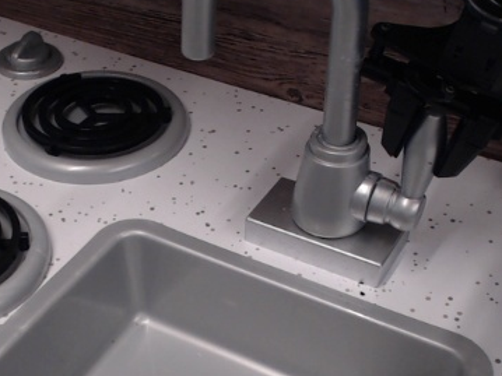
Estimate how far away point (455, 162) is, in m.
0.46
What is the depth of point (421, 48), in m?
0.42
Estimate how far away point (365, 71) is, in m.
0.45
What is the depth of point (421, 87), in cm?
43.7
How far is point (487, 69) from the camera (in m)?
0.41
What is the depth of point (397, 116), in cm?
44.8
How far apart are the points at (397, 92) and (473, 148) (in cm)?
5.0
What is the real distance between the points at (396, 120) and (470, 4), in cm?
8.3
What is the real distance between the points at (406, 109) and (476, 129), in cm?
3.7
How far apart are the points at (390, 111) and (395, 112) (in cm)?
0.2
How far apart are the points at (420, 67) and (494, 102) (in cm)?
4.1
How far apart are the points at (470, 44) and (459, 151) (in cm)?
6.6
